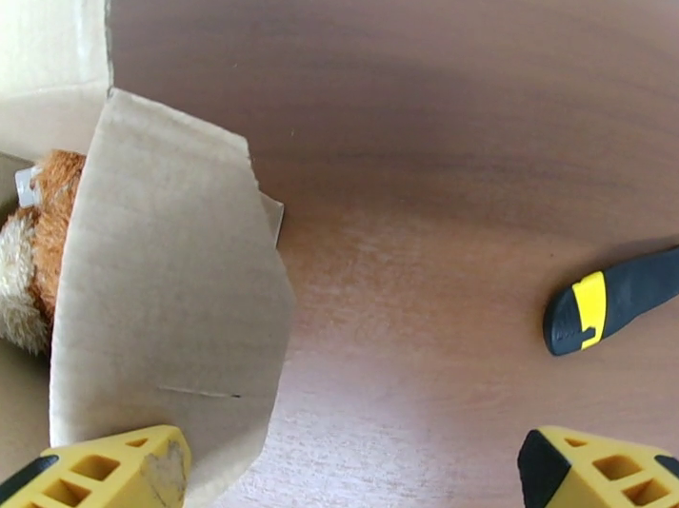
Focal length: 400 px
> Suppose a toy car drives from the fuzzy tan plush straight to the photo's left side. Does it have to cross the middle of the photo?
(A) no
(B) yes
A
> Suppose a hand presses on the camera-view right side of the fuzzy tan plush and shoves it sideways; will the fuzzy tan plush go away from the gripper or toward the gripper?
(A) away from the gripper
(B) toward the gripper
A
